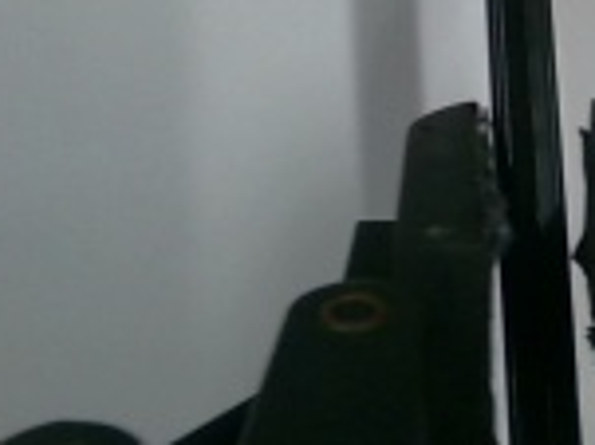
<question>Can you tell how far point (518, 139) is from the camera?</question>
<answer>About 3.9 in from the camera.</answer>
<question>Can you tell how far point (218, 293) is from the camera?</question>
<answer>About 5.9 in from the camera.</answer>
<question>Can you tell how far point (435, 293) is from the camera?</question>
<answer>About 3.1 in from the camera.</answer>
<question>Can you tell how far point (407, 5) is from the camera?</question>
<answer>About 6.4 in from the camera.</answer>
